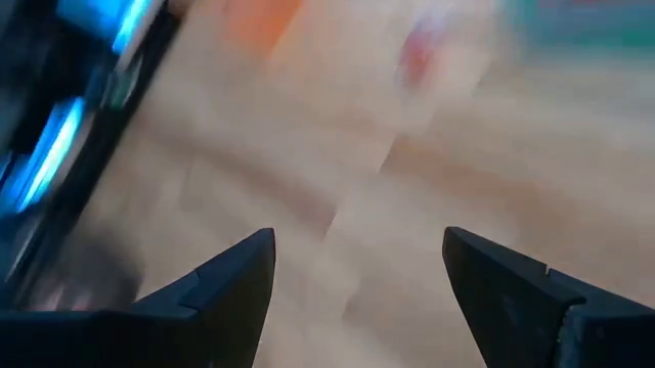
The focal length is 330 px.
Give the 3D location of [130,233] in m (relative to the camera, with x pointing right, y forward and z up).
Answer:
(-0.285, 0.463, -0.068)

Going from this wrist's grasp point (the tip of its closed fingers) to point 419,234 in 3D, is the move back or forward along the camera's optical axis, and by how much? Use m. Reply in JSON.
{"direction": "forward", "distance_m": 0.149}

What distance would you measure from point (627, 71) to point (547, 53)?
5.1cm

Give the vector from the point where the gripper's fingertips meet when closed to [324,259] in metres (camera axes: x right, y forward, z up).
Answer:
(-0.018, 0.185, -0.047)

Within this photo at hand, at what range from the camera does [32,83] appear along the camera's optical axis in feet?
2.353

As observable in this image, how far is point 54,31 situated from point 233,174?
2.212 feet

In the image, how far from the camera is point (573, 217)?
212mm

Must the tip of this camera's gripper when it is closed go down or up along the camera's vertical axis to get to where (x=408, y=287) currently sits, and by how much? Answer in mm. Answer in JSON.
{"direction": "down", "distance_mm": 59}

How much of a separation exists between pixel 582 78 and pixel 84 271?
0.594 m

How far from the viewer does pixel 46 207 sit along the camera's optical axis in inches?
20.51

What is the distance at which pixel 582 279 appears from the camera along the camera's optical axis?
0.200 meters

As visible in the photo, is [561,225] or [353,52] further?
[353,52]

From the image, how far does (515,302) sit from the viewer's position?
0.071 m

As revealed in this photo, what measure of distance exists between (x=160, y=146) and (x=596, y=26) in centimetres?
51.4

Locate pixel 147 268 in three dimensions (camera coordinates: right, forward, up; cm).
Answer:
(-23.6, 41.9, -10.6)

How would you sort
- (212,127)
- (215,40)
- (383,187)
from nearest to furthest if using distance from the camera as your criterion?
(383,187) < (212,127) < (215,40)

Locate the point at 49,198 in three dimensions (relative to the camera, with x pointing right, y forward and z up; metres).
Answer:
(-0.452, 0.523, -0.022)

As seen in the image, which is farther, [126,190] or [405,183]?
[126,190]

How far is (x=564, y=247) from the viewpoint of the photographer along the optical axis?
0.687ft

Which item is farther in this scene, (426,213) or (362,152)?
(362,152)

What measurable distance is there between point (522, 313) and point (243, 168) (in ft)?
1.143

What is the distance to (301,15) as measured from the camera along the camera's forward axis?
409 mm

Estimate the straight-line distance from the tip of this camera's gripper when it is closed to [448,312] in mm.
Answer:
158

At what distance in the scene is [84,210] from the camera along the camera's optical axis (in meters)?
0.555

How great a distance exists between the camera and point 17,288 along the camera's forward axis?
18.00 inches

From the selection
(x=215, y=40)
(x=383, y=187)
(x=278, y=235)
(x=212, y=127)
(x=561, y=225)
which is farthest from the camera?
(x=215, y=40)
